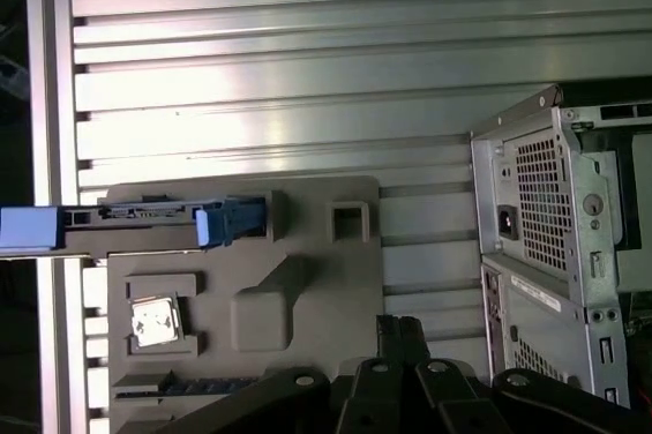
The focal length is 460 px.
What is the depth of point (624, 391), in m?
0.199
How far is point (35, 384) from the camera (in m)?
1.129
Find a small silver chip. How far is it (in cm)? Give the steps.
Pixel: (155, 315)
Edges: (131, 324), (179, 316)
Apparent size = √((179 − 131)² + (324 − 316)²) = 49 px
Real size ≈ 3.6 cm
Depth = focal length × real size / apparent size = 460 × 3.6 / 49 = 33.8 cm
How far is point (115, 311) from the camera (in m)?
0.356
